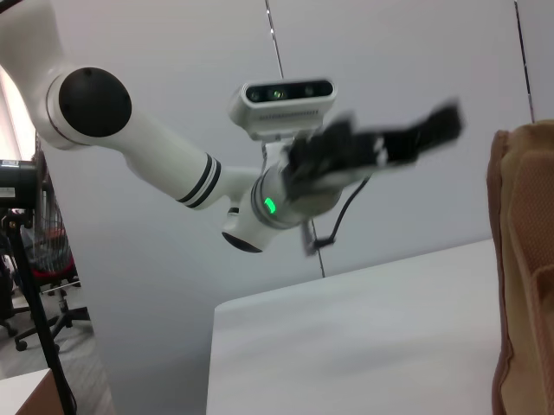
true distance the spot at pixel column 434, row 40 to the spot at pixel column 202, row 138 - 0.410m
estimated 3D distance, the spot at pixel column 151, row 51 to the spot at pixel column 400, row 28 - 0.398m
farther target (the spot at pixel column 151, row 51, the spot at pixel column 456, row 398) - The spot at pixel column 151, row 51
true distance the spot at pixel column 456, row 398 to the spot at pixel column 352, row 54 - 0.569m
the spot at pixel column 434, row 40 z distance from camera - 0.861m
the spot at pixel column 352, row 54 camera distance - 0.850m
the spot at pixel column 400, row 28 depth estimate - 0.853m
